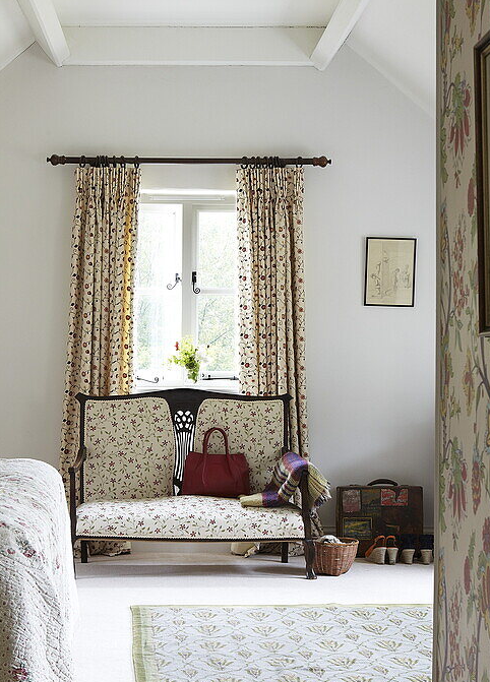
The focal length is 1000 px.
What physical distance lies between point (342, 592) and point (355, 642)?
974 millimetres

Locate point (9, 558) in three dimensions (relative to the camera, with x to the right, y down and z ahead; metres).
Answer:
(-0.65, 0.61, 2.72)

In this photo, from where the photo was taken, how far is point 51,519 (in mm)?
3384

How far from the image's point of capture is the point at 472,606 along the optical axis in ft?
6.25

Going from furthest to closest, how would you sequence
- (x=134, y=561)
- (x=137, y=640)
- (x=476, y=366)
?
(x=134, y=561)
(x=137, y=640)
(x=476, y=366)

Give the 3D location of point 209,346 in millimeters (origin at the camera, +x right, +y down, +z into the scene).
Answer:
(-229, 34, 6471)

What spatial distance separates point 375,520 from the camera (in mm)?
6021

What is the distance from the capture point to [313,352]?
250 inches

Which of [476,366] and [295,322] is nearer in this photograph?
[476,366]

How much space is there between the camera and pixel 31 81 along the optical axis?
621 centimetres

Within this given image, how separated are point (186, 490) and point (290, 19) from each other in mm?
2874

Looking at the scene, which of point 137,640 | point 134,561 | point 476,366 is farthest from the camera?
point 134,561

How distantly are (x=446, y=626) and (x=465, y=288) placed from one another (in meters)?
0.71

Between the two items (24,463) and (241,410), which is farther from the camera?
(241,410)

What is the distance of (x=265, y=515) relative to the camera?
5284 mm

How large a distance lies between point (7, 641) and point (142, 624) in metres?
1.70

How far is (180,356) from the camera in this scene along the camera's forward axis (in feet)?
20.4

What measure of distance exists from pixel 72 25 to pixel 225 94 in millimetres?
1020

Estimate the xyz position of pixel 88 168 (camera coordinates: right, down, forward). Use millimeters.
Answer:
(-968, -1069, 6176)

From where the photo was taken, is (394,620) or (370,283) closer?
(394,620)

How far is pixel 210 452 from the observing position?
5819 millimetres

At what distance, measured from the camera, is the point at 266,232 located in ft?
20.5

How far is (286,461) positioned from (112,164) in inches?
84.8
